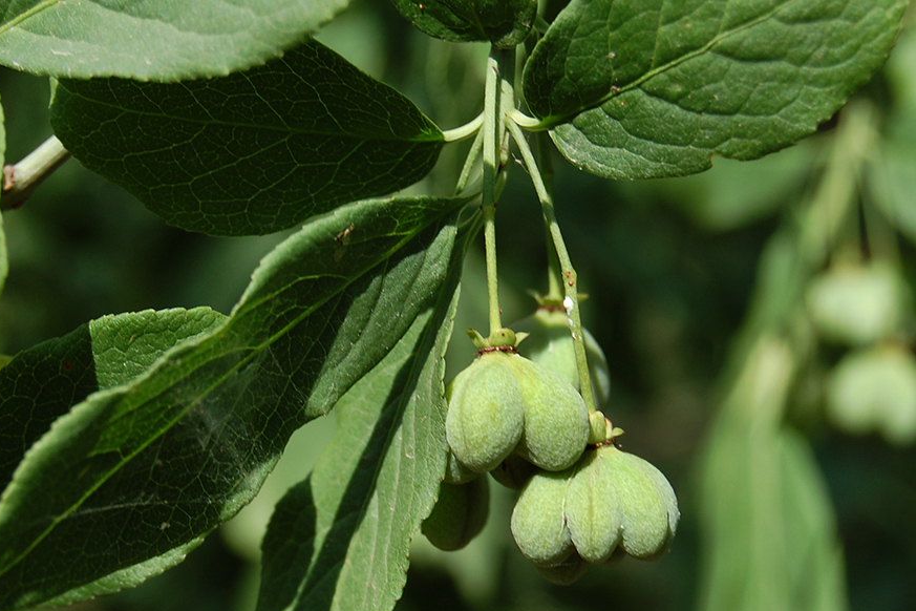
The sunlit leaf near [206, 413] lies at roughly 4 in from the camera.
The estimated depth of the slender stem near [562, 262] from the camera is 5 in.
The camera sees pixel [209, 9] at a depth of 4 in.
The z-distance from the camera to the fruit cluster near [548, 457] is 5 in.
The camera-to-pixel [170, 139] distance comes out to 5 in.
